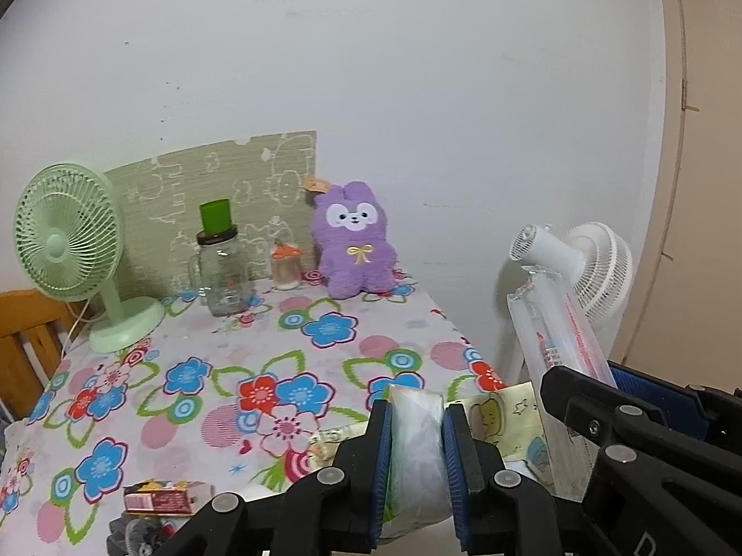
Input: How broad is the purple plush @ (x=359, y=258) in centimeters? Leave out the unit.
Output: 11.8
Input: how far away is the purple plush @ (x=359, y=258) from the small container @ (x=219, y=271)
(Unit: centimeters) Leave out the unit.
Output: 23.4
